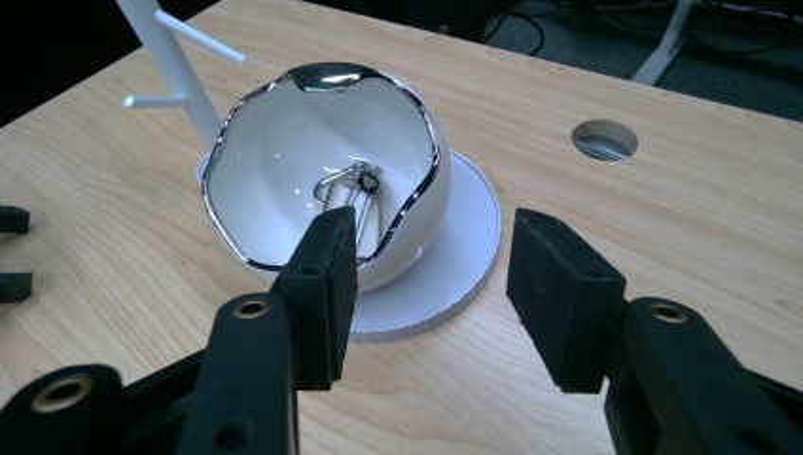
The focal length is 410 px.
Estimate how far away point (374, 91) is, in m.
0.24
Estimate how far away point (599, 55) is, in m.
1.45
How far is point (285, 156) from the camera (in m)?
0.28
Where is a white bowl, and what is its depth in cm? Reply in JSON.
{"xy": [336, 116], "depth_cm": 27.1}
